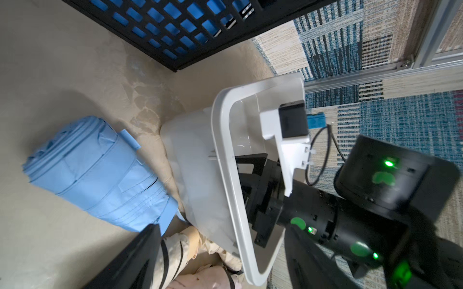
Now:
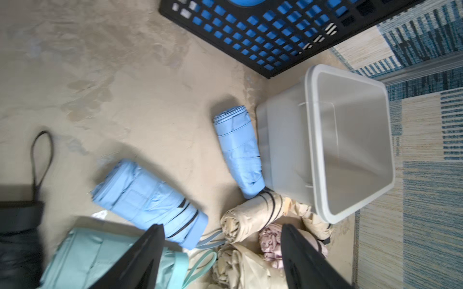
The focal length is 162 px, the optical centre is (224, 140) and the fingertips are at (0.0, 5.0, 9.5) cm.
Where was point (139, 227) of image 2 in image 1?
out of view
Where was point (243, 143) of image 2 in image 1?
[114, 184]
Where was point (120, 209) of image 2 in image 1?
out of view
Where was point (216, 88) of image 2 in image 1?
[58, 81]
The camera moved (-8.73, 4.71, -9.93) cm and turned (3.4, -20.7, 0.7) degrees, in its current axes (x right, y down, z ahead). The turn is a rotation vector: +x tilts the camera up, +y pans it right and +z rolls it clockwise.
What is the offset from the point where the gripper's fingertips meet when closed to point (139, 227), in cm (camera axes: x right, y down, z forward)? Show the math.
In image 1: out of view, so can't triangulate
Depth ≈ 20.6 cm
Right of the camera ≈ -10.8 cm
Down from the camera ≈ 10.4 cm
Offset = (right, down, depth) − fingertips = (-10.8, 10.4, 20.6) − (0.0, 5.0, 9.5) = (-10.8, 5.4, 11.1) cm
Between the fingers? no
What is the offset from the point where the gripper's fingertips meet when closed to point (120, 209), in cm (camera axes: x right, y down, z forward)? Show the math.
In image 1: out of view, so can't triangulate
Depth ≈ 18.8 cm
Right of the camera ≈ -12.0 cm
Down from the camera ≈ 7.6 cm
Offset = (right, down, depth) − fingertips = (-12.0, 7.6, 18.8) − (0.0, 5.0, 9.5) = (-12.0, 2.6, 9.3) cm
Between the fingers? no
